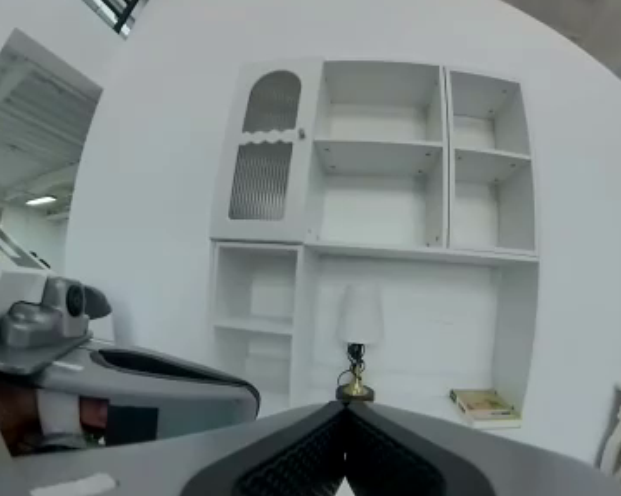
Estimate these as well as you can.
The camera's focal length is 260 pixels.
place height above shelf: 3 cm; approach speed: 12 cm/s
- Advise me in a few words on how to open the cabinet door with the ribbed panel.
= Pull the knob gently.
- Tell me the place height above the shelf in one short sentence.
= The place height above the shelf is 3 cm.
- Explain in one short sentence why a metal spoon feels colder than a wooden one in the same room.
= Metal conducts heat away from your hand faster than wood does.
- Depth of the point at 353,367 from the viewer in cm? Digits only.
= 78.4
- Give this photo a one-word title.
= Shelving
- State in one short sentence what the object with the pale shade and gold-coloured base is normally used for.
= It is normally used to light up a room or a desk.
